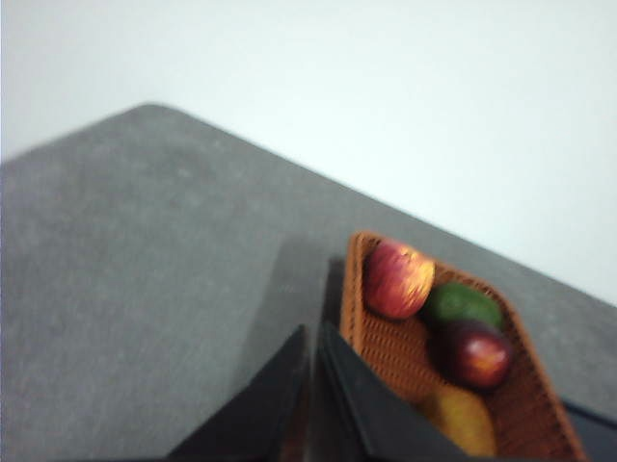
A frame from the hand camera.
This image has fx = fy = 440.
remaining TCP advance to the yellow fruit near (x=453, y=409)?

About 13.4 centimetres, forward only.

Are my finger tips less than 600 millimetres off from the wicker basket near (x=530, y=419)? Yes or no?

Yes

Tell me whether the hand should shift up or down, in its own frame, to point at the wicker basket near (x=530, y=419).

Move the gripper down.

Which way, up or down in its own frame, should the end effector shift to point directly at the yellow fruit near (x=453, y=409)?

Move the gripper down.

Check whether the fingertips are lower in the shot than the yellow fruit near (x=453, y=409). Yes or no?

No.

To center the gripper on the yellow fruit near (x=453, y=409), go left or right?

Right!

